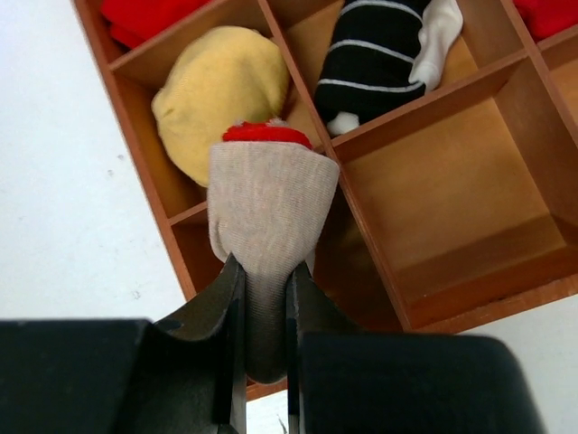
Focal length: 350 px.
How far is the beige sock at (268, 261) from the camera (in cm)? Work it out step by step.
Real size ≈ 7.9 cm
Opposite edges: (261, 381), (275, 142)
Apparent size = sqrt((275 - 261)^2 + (381 - 142)^2) = 239 px
Distance = focal length * real size / apparent size = 350 * 7.9 / 239 = 11.6 cm
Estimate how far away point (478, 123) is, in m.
0.176
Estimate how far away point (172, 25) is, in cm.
16.6
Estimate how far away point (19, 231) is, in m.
0.251
